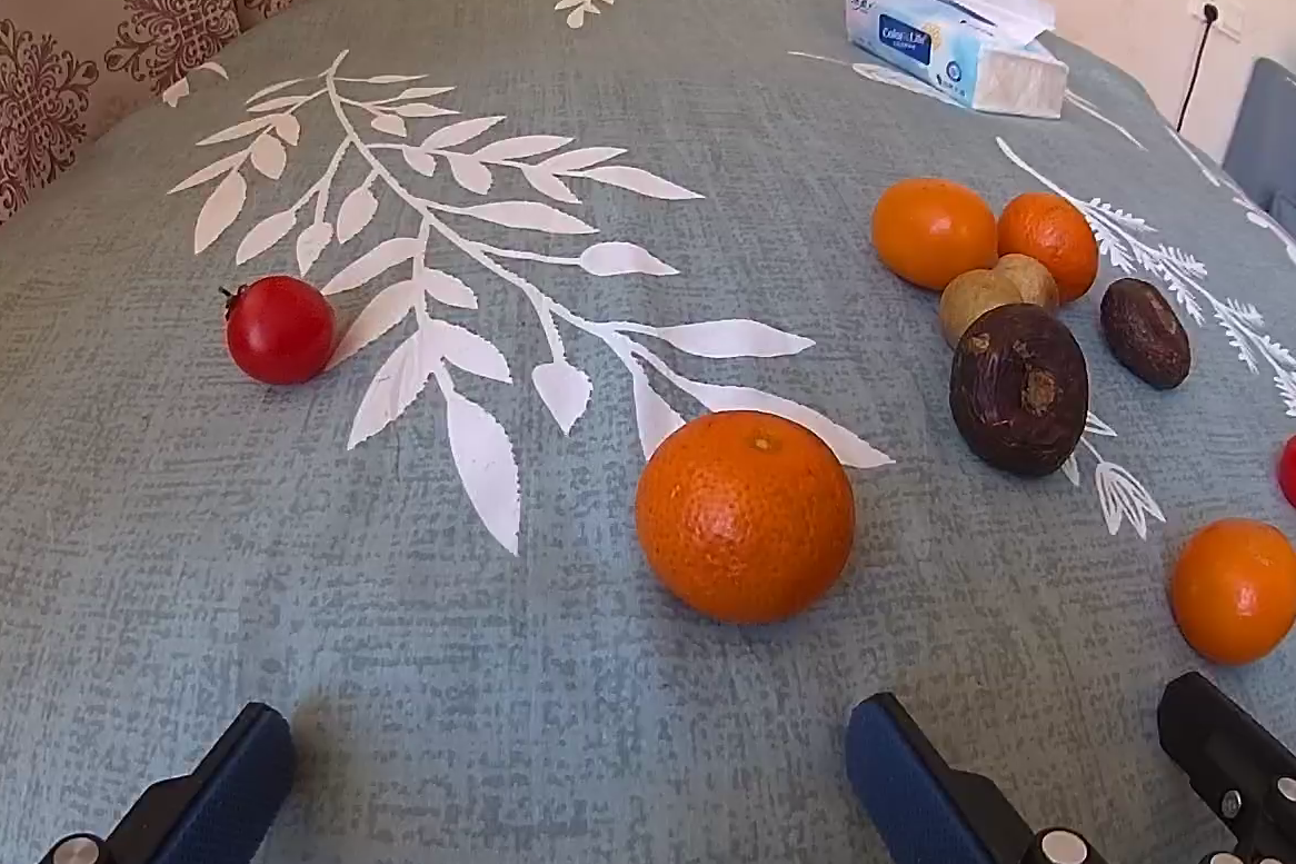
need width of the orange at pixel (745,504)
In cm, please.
approx. 3.8 cm
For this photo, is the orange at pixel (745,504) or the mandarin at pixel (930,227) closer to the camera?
the orange
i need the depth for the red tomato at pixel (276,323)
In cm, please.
approx. 15.2 cm
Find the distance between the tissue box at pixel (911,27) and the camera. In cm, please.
approx. 28.8 cm
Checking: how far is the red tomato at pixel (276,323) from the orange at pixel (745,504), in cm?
approx. 11.8 cm
